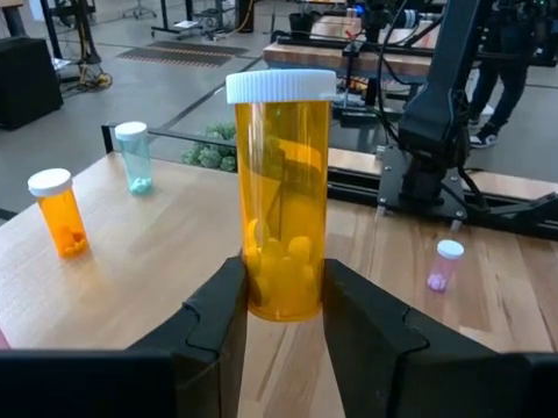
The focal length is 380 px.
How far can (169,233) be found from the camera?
0.295 metres

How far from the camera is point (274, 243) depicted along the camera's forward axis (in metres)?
0.094

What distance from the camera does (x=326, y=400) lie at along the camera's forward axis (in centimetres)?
33.9

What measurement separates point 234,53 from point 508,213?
190.17 inches

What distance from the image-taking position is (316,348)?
38.3 cm

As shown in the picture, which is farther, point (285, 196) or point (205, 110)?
point (205, 110)

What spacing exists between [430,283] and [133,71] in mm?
4424

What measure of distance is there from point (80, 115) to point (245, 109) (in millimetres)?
3519

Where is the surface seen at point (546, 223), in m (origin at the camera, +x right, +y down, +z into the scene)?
(0.375, 0.021, 0.547)

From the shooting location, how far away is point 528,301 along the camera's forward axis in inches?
17.70

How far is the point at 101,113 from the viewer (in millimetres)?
3125

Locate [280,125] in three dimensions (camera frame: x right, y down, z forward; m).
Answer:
(0.000, -0.019, 0.087)

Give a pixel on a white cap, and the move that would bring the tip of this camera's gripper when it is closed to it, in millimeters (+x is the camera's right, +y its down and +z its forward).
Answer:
(281, 86), offset (-3, -47, -26)

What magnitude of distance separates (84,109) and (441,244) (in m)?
3.458

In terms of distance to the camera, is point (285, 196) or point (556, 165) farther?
point (556, 165)

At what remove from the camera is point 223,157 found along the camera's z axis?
18.60 inches

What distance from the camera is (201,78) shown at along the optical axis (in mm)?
3998

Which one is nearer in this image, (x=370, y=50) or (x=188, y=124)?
(x=370, y=50)
